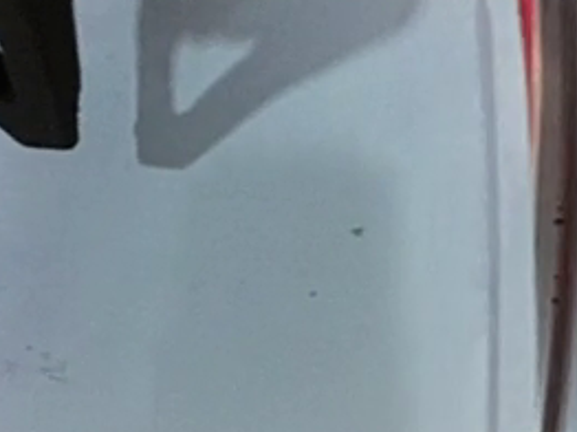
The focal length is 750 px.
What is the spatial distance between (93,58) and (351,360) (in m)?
0.10

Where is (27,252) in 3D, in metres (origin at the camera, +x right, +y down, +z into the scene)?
(-0.067, 0.009, 0.184)

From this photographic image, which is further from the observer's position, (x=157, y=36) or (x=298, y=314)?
(x=157, y=36)

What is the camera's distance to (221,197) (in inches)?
6.16

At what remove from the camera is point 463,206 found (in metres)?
0.13

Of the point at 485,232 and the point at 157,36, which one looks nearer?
the point at 485,232

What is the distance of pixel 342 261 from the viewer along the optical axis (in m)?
0.14

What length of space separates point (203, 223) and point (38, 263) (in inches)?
2.02

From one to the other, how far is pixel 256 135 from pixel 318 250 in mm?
28

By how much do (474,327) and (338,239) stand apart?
3.1 centimetres

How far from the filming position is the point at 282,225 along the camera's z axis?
14.8 cm

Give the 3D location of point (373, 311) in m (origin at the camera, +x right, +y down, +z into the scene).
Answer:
(0.016, 0.018, 0.136)

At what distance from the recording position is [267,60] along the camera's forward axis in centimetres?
15.5

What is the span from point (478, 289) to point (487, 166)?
2.2 cm

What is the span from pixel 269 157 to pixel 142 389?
0.190ft

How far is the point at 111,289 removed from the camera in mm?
169

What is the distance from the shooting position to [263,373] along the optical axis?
145mm

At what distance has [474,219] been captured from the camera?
13.0cm

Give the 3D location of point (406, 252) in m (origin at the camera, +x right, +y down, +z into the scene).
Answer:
(0.021, 0.007, 0.135)

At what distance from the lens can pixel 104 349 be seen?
16.7 centimetres
